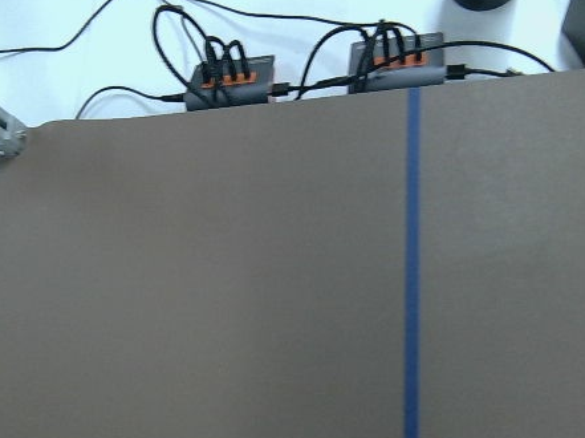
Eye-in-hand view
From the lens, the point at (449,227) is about 18.7 in away.
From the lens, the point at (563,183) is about 18.4 in away.
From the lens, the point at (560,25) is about 24.6 in away.
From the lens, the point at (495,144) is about 19.2 in away.
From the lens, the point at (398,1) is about 26.6 in away.
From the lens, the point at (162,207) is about 21.0 in away.
